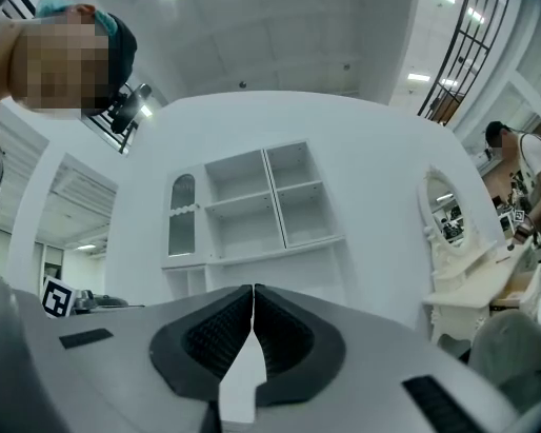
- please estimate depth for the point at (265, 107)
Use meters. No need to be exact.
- 1.4 meters
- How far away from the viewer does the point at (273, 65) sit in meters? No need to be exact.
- 3.1 meters
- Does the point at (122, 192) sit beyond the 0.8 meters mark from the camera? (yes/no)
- yes
